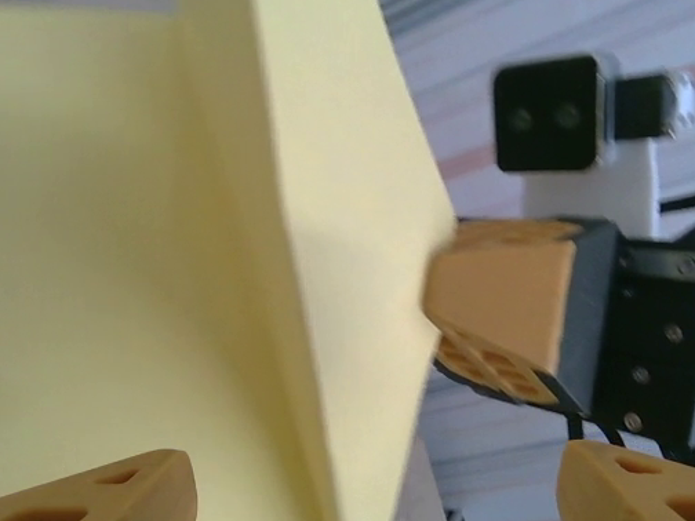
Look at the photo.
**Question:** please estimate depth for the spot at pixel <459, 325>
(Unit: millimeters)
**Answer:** ~134 millimeters

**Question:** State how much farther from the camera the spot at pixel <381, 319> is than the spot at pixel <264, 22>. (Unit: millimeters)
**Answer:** ~30 millimeters

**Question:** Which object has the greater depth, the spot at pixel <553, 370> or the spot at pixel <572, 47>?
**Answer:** the spot at pixel <572, 47>

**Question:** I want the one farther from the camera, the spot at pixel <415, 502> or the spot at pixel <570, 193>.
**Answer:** the spot at pixel <415, 502>

